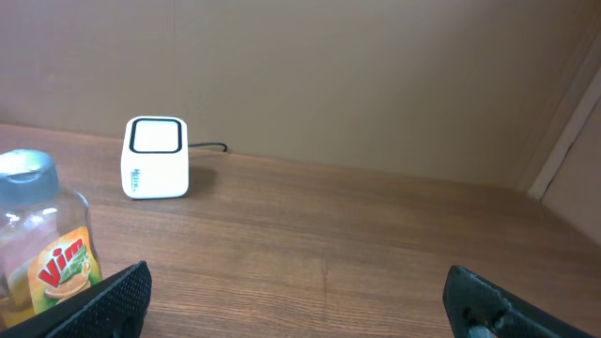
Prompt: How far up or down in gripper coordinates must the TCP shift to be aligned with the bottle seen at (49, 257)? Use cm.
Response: Down 6.5 cm.

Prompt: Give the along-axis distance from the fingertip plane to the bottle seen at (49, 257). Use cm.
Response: Approx. 8.3 cm.

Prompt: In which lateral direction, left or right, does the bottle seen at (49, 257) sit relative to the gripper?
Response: Left.

